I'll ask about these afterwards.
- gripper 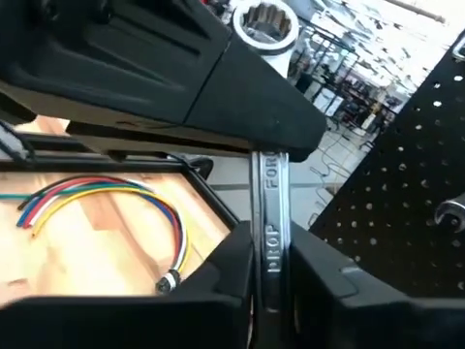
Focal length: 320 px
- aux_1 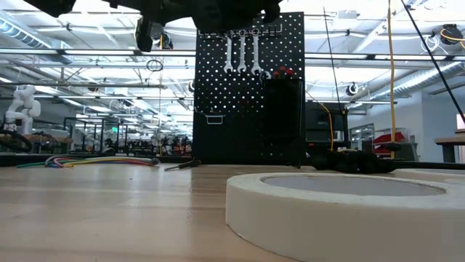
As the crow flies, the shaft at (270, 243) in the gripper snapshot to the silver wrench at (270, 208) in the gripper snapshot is 10 mm.
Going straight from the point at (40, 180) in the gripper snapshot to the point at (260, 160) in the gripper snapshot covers 430 mm.
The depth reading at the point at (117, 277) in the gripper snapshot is 362 mm.
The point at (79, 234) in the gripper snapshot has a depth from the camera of 384 mm.
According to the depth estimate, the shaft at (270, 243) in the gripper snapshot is 84 mm from the camera.
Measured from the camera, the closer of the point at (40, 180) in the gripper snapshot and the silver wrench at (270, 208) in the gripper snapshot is the silver wrench at (270, 208) in the gripper snapshot.
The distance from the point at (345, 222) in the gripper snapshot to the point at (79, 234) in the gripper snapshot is 316 mm.
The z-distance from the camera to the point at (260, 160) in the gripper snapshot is 88 mm.
